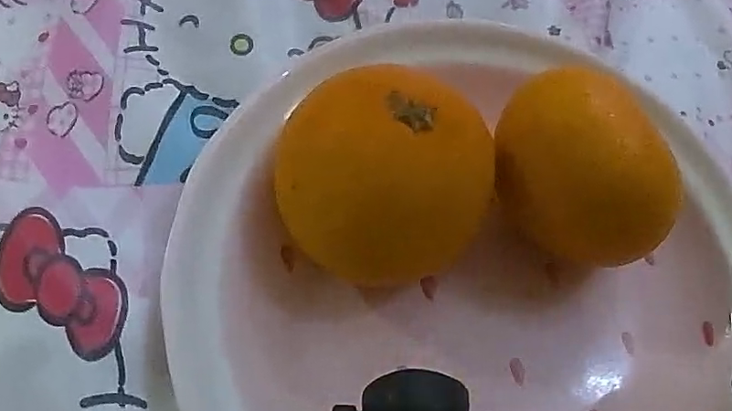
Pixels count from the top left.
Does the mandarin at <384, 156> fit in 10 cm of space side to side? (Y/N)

Y

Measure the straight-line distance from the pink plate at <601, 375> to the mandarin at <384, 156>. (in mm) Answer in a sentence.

The distance of the pink plate at <601, 375> from the mandarin at <384, 156> is about 103 mm.

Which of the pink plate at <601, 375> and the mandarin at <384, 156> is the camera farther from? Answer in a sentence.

Measured from the camera, the farther of the pink plate at <601, 375> and the mandarin at <384, 156> is the pink plate.

